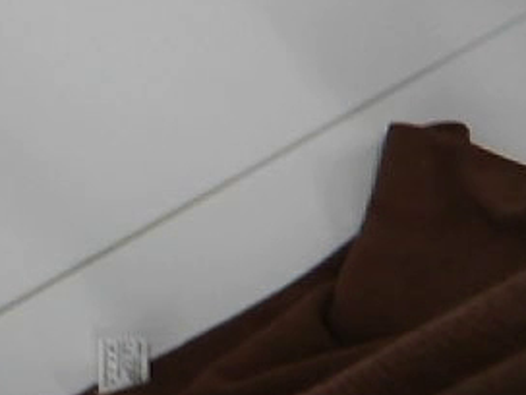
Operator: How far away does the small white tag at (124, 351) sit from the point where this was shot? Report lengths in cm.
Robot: From the lens, the small white tag at (124, 351) is about 51.8 cm away.
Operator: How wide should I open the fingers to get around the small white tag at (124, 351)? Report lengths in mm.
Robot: The estimated width of the small white tag at (124, 351) is 26 mm.
